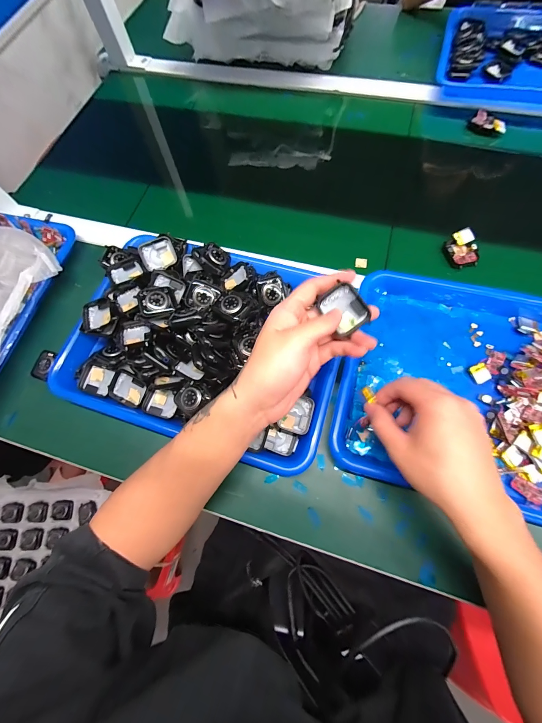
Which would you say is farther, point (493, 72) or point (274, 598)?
point (493, 72)

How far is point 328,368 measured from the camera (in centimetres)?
34.8

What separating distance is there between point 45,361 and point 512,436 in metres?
0.573

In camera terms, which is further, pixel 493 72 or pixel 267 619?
pixel 493 72

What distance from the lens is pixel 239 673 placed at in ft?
0.875

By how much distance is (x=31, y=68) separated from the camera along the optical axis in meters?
0.979

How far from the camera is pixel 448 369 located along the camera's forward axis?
1.171 feet

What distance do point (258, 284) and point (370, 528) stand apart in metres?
0.302

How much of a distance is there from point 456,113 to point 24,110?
1325 millimetres

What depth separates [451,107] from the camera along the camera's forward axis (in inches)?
20.29

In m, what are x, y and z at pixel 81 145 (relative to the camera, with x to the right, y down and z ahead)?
(-0.380, -0.433, 0.596)

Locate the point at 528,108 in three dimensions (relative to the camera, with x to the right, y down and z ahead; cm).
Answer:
(43.7, -43.0, 50.6)

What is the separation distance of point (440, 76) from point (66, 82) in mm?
1312

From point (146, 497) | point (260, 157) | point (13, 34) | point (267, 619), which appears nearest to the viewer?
point (146, 497)

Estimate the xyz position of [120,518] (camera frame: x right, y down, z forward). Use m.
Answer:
(-0.137, 0.143, 0.271)

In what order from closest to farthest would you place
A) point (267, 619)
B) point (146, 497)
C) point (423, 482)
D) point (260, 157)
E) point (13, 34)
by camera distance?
point (423, 482) < point (146, 497) < point (267, 619) < point (260, 157) < point (13, 34)

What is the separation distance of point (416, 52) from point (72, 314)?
826mm

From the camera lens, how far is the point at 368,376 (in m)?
0.358

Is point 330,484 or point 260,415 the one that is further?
point 330,484

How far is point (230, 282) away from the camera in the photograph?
0.386 metres

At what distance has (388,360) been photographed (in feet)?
1.190

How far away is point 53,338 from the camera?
0.414 m

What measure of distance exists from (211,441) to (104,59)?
0.827 m
